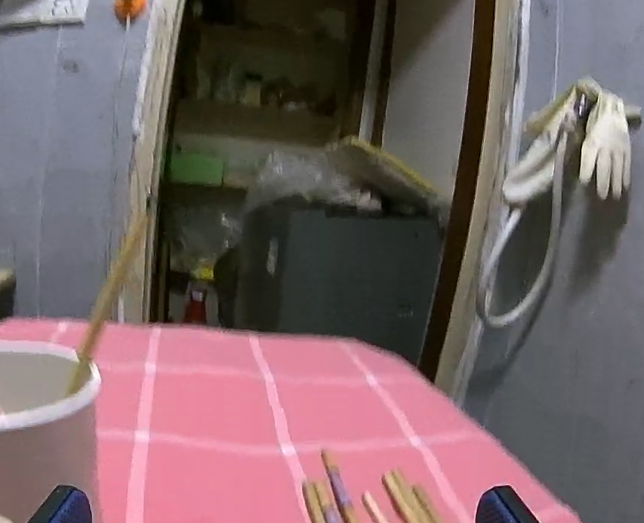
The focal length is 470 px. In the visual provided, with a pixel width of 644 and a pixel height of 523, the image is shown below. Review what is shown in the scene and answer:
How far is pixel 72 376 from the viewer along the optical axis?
0.129 meters

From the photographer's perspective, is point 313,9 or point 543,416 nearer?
point 543,416

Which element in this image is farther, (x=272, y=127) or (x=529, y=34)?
(x=272, y=127)

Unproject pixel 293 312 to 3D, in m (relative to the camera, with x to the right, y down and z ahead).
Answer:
(-0.079, 0.139, 1.268)

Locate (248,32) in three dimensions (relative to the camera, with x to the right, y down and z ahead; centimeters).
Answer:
(-31.1, -110.4, 198.9)

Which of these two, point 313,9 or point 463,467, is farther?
point 313,9

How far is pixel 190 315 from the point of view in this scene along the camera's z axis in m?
1.776

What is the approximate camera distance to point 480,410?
1.059m

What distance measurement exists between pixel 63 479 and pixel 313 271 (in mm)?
1162

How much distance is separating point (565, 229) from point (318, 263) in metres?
0.653

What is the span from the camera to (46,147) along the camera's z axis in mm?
699

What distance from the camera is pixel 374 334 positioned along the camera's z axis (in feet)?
4.522

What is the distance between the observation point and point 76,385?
0.128 meters

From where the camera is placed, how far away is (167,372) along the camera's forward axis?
0.384 m

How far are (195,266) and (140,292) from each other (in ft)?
4.145

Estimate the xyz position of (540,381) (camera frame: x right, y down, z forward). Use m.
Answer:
(0.487, 0.240, 0.916)

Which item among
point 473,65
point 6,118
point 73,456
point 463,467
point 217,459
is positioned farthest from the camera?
point 473,65

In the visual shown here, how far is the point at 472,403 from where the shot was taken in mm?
1054

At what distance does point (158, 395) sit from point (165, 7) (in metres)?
0.714

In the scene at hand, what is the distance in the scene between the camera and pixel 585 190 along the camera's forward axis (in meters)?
0.862

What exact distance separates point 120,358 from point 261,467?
18.5 cm

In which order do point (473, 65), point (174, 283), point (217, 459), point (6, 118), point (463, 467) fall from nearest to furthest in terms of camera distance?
point (217, 459), point (463, 467), point (6, 118), point (473, 65), point (174, 283)

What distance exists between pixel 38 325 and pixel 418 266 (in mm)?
1136
